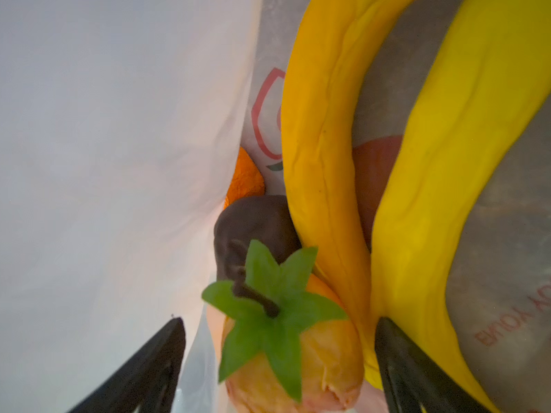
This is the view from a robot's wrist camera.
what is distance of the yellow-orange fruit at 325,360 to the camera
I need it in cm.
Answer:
roughly 8.5 centimeters
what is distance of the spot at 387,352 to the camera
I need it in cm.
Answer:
roughly 8.5 centimeters
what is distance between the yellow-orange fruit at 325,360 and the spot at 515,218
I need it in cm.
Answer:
roughly 8.1 centimeters
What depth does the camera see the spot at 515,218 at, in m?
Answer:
roughly 0.079 meters
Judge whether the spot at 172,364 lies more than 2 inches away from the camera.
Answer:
yes
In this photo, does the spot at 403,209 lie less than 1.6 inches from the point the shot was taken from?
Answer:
no
